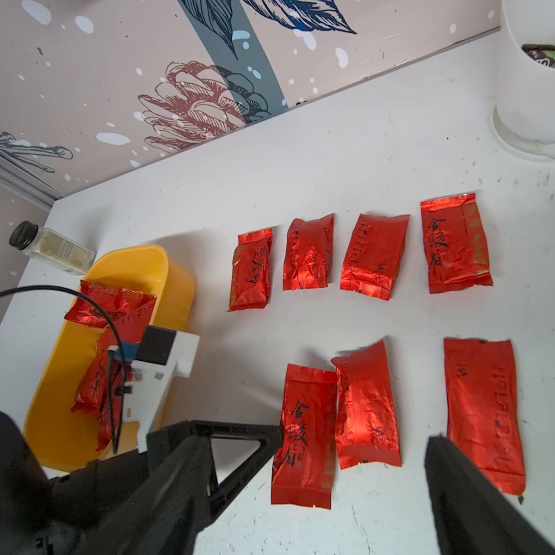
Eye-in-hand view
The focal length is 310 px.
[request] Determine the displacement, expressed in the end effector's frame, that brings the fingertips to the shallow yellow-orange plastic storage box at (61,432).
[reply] 11.8 inches to the left, 9.1 inches down, 7.3 inches forward.
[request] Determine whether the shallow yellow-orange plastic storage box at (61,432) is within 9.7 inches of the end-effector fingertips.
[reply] No.
